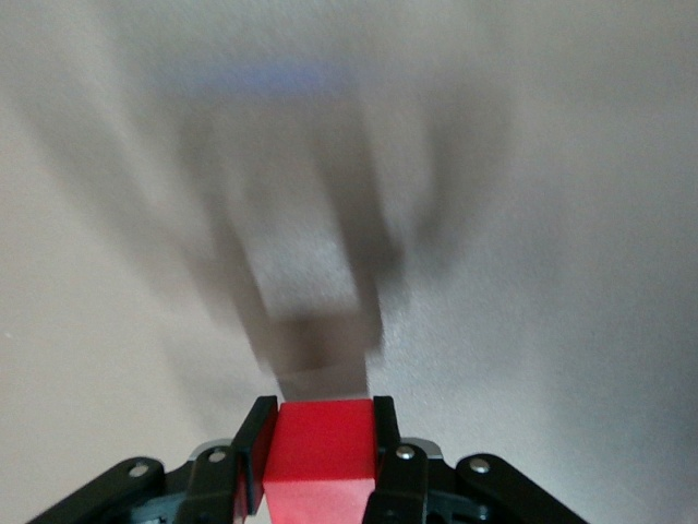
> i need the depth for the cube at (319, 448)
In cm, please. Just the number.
13.5
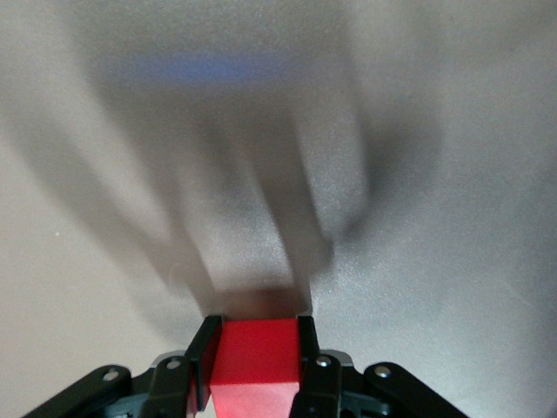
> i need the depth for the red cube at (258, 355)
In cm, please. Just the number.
13.6
